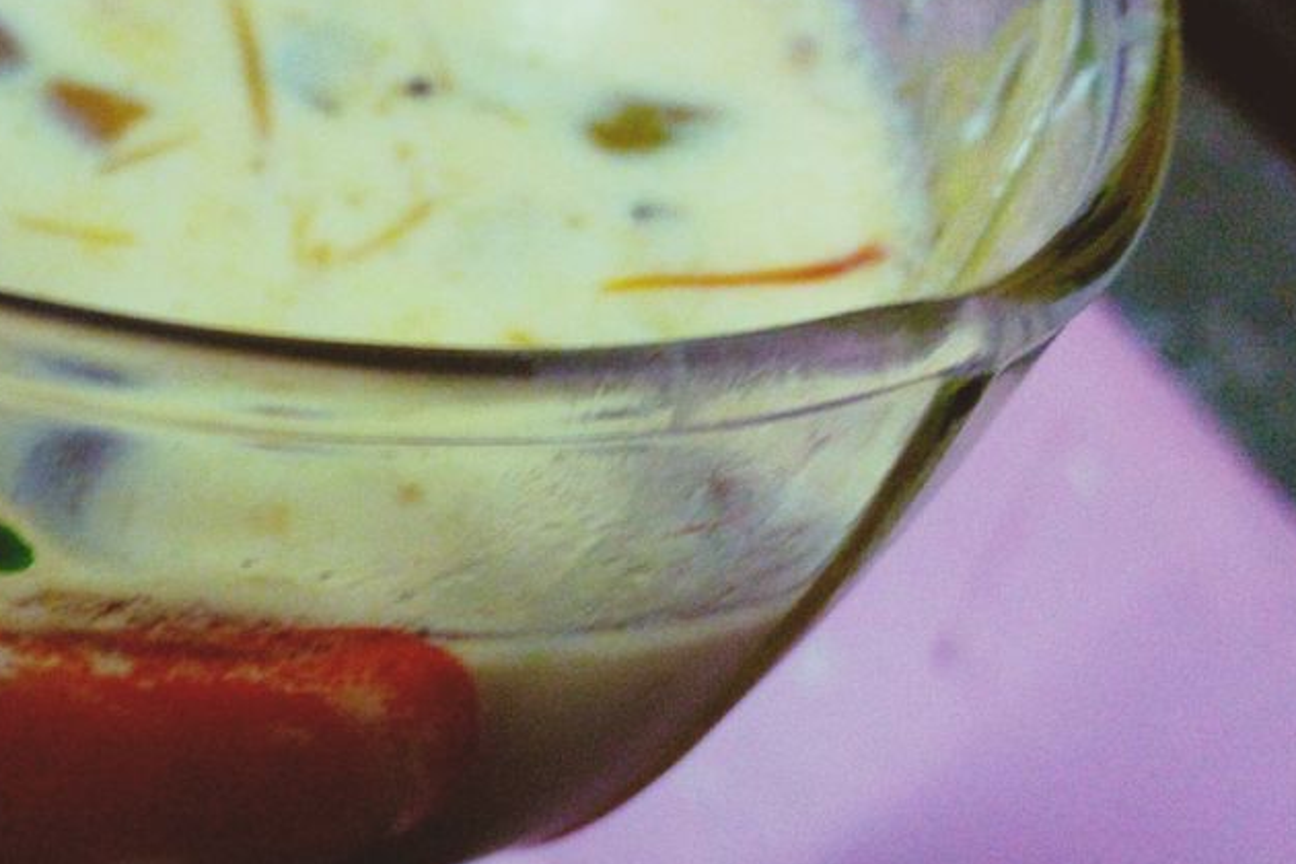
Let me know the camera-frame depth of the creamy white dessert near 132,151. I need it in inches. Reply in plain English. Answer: The range from the camera to the creamy white dessert near 132,151 is 6.6 in.
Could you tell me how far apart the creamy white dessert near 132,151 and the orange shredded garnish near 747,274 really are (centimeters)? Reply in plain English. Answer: The distance from the creamy white dessert near 132,151 to the orange shredded garnish near 747,274 is 3.5 cm.
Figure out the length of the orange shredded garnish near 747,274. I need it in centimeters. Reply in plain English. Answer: A ruler laid along the orange shredded garnish near 747,274 would read about 1.6 cm.
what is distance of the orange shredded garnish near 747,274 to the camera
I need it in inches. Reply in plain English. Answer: The camera is separated from the orange shredded garnish near 747,274 by 6.8 in.
